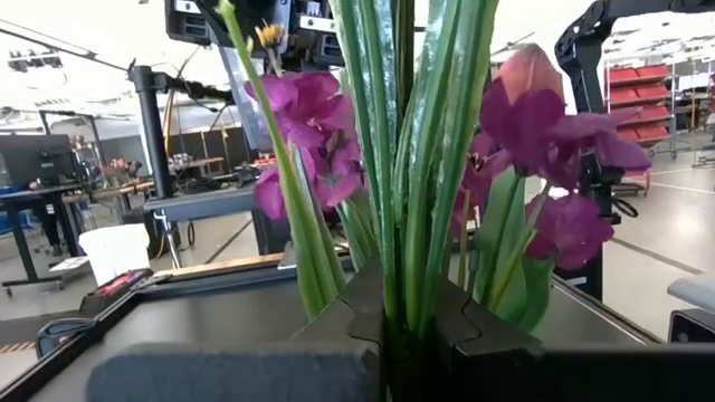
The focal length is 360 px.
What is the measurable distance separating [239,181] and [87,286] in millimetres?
3213

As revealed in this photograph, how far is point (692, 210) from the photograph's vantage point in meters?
3.297

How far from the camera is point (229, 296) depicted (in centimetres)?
66.1

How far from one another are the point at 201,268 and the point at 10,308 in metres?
3.536

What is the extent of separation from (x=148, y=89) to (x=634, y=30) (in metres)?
5.271

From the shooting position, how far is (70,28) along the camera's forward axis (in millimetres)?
3536

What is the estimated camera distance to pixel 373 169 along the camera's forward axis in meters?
0.082

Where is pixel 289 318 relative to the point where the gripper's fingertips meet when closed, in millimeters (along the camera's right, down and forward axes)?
(-118, 155, 439)

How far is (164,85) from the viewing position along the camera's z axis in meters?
1.063

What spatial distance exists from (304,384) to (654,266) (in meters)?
3.104

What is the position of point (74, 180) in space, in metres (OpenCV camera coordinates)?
(-2.862, -0.240, 3.574)

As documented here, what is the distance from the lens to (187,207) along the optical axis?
104.9 centimetres

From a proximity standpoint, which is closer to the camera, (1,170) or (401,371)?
(401,371)

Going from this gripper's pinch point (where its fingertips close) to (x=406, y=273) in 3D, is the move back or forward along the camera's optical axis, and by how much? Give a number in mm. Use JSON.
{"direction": "back", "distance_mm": 29}

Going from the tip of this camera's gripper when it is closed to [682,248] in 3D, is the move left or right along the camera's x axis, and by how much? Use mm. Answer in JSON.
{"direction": "right", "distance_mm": 2310}

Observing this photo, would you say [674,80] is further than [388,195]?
Yes

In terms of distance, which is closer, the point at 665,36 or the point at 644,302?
the point at 644,302

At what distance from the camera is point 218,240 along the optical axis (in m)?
4.337

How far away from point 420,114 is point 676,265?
311.6cm

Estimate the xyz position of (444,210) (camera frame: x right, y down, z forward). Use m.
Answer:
(0.018, 0.001, 0.079)

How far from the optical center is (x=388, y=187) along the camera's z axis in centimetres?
8.0

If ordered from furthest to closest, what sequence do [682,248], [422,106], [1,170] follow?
[1,170]
[682,248]
[422,106]

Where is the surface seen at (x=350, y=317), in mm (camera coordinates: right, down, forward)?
(-2, 21, 65)

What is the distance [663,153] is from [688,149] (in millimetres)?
259

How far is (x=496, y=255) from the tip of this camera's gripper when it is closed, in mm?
36

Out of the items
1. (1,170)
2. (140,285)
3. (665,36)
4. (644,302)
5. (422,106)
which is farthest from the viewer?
(665,36)

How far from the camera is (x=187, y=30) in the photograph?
0.333m
